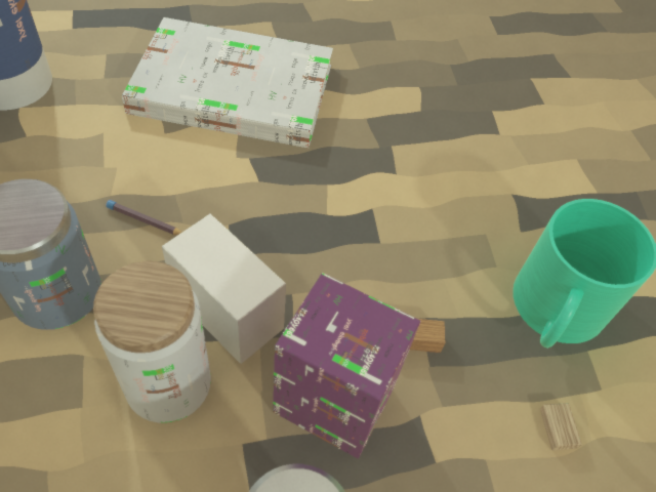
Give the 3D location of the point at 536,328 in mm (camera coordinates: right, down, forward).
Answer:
(188, 74, 594)

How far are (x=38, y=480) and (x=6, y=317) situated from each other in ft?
0.48

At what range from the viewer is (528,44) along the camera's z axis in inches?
32.92

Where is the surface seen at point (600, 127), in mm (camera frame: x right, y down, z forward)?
(314, -136, 759)

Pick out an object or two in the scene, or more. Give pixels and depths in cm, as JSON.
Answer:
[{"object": "pencil", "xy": [142, 217], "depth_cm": 62.5}, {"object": "block", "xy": [229, 287], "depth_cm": 50.9}, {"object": "jar", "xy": [154, 339], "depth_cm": 41.3}]

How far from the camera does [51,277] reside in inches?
19.66

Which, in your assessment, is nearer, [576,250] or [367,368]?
[367,368]

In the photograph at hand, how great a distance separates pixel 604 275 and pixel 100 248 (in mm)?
469

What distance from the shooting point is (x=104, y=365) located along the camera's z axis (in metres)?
0.55

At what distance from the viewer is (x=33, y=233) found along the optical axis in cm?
47.6

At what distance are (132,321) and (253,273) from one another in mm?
123

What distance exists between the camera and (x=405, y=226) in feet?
2.15

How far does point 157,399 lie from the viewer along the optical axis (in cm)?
47.7

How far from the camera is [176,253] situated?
20.60 inches

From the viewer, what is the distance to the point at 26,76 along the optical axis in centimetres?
68.3

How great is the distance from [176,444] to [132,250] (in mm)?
191

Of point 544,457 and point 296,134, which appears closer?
point 544,457

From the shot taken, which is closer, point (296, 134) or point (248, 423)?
point (248, 423)
